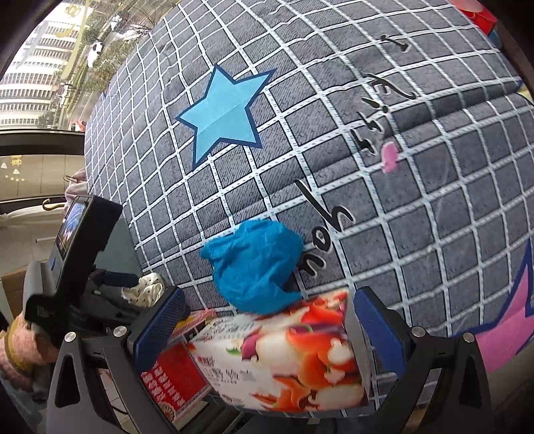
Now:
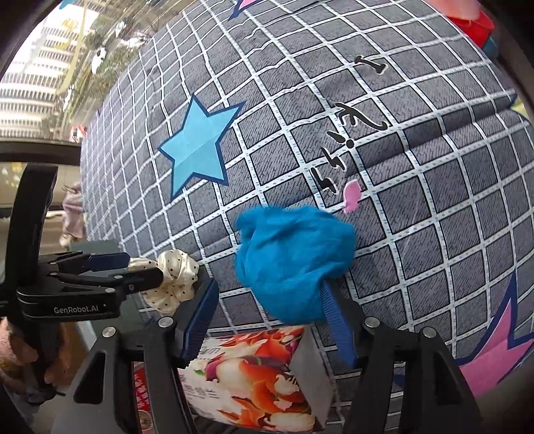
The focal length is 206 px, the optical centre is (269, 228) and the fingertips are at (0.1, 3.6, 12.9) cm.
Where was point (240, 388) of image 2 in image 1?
[286, 363]
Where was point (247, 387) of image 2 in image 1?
[295, 360]
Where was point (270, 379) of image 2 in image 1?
[323, 347]
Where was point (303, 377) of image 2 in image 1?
[354, 342]
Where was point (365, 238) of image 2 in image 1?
[404, 196]
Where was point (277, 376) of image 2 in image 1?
[332, 342]
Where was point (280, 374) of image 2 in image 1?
[336, 339]
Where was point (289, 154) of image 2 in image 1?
[327, 117]
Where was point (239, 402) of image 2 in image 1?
[281, 380]
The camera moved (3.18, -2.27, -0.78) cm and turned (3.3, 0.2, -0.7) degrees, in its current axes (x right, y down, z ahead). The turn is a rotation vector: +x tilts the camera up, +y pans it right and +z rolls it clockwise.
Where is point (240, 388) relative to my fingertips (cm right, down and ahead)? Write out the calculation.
Match in image 1: (286, 363)
Lens distortion: too large to triangulate
Depth by eye ~ 12.2 cm
Right of the camera ~ -2.2 cm
Down from the camera ~ 12.3 cm
Offset = (right, down, depth) - fingertips = (-2.2, 12.3, 12.2) - (0.1, 3.6, 12.9) = (-2.3, 8.7, -0.7) cm
Is that point where the fingertips would close? no
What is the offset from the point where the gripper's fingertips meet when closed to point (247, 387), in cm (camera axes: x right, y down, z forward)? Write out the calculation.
Match in image 1: (295, 360)
Lens distortion: too large to triangulate
Depth by eye ~ 12.0 cm
Right of the camera ~ -1.6 cm
Down from the camera ~ 11.9 cm
Offset = (right, down, depth) - fingertips = (-1.6, 11.9, 12.0) - (0.1, 3.6, 12.9) = (-1.7, 8.3, -0.9) cm
Is that point where the fingertips would close? no
